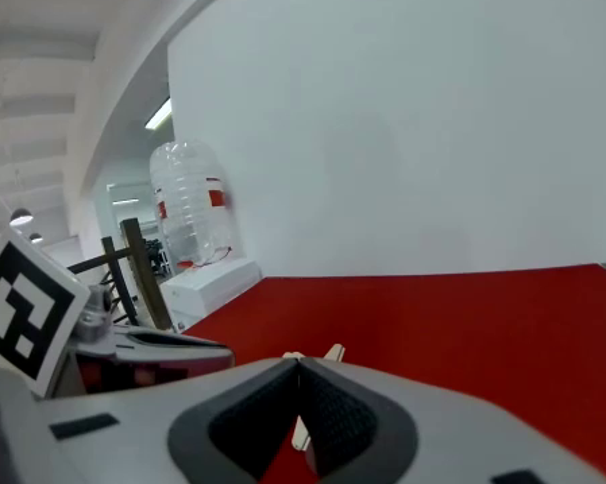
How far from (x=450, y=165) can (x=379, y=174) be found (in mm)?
190

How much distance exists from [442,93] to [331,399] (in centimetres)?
68.2

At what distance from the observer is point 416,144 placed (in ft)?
1.59

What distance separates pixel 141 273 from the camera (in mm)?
1606

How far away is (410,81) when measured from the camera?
1.468 ft

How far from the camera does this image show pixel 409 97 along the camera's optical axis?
46.2 centimetres

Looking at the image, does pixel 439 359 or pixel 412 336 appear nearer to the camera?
pixel 439 359

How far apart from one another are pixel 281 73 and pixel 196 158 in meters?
0.41

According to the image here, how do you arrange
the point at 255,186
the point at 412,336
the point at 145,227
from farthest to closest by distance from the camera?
1. the point at 145,227
2. the point at 255,186
3. the point at 412,336

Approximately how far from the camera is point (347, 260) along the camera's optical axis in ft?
2.11

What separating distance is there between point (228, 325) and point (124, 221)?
71.89 inches

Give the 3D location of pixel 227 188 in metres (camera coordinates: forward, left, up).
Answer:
(0.791, 0.306, 0.223)

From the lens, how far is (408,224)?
0.54m

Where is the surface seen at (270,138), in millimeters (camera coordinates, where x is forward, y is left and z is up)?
(662, 109, 359)

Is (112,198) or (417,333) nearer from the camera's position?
(417,333)

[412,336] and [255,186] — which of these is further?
[255,186]

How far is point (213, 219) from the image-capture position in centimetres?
68.7

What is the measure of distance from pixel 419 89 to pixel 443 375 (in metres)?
0.65

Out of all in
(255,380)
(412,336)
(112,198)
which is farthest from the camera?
(112,198)

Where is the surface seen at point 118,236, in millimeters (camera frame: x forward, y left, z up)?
(3122, 3579, 167)

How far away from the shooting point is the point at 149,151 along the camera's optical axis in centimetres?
365.6

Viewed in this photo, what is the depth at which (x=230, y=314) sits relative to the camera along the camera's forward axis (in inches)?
21.10

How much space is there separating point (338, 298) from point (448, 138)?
519mm
